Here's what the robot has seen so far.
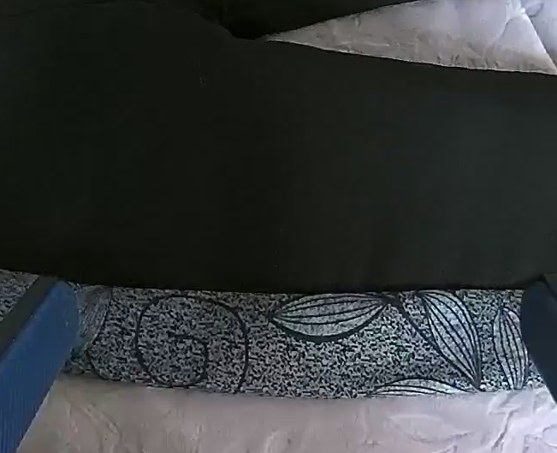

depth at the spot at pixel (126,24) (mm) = 225
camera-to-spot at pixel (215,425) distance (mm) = 231
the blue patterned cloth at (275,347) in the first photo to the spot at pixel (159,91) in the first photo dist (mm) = 122
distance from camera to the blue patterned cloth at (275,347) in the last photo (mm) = 217
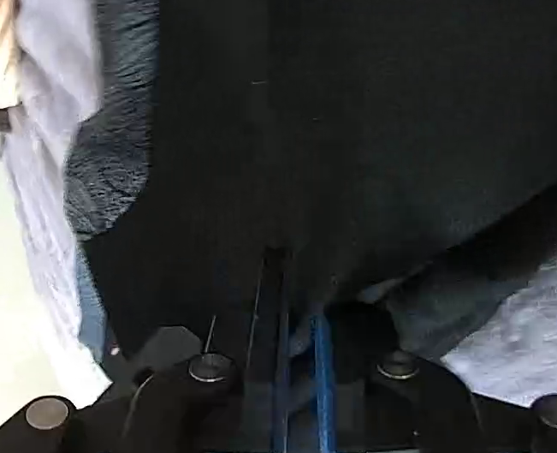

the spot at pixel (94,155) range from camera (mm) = 189
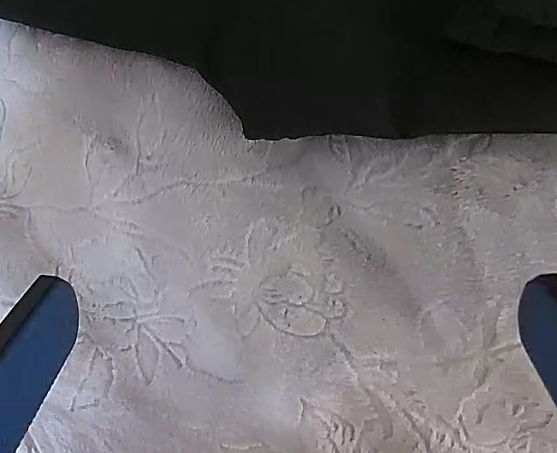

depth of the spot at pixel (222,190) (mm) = 202
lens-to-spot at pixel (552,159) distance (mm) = 170
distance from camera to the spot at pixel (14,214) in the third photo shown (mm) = 230
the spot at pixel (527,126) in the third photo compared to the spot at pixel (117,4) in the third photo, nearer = spot at pixel (527,126) in the third photo
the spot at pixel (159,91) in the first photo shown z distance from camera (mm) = 226
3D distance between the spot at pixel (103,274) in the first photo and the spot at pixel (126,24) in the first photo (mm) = 115
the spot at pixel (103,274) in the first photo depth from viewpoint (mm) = 226
